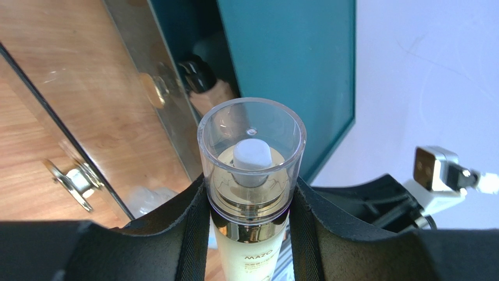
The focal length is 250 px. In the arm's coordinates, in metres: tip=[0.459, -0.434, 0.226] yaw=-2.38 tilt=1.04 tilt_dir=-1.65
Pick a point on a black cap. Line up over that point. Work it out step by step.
Black cap: at (206, 85)
Where the gripper would land: (103, 129)
Gap right in the picture ≈ 0.051 m
Gap up in the picture ≈ 0.048 m
Picture right, in the arm's axes = (cos(yaw), sin(yaw)) = (cos(-2.38), sin(-2.38)) = (-0.724, -0.690)
Picture up, in the arm's axes = (-sin(yaw), cos(yaw)) = (0.690, -0.724)
Move = gap right * picture right + gap up * picture up = 0.051 * (-0.724, -0.690) + 0.048 * (0.690, -0.724) = (-0.004, -0.070) m
New position = tip + move = (0.459, -0.434) + (-0.004, -0.070) = (0.455, -0.504) m
Distance to move = sqrt((-0.004)^2 + (-0.070)^2) = 0.070 m
Lined up already (within 0.02 m)? 0.070 >= 0.02, so no
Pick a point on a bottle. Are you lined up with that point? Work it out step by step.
Bottle: at (252, 146)
Where the gripper would land: (103, 129)
Gap right in the picture ≈ -0.028 m (as if seen from straight overhead; perspective puts the point's pixel right of the landing spot)
Gap up in the picture ≈ 0.028 m (as if seen from straight overhead; perspective puts the point's pixel below the landing spot)
Picture right, in the arm's axes = (cos(yaw), sin(yaw)) = (cos(-2.38), sin(-2.38)) = (-0.724, -0.690)
Picture up, in the arm's axes = (-sin(yaw), cos(yaw)) = (0.690, -0.724)
Move = gap right * picture right + gap up * picture up = -0.028 * (-0.724, -0.690) + 0.028 * (0.690, -0.724) = (0.040, -0.001) m
New position = tip + move = (0.459, -0.434) + (0.040, -0.001) = (0.499, -0.435) m
Distance to move = sqrt(0.040^2 + (-0.001)^2) = 0.040 m
Lined up (within 0.02 m)? 0.040 >= 0.02, so no
